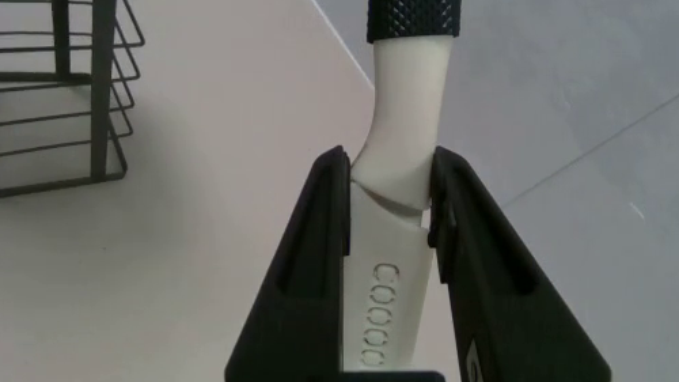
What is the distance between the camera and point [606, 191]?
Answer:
It's about 0.501 m away.
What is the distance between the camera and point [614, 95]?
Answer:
It's about 0.467 m away.
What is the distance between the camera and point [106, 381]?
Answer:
It's about 0.316 m away.
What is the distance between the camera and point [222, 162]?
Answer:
It's about 0.436 m away.
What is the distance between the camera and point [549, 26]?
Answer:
It's about 0.498 m away.
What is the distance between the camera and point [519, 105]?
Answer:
It's about 0.552 m away.
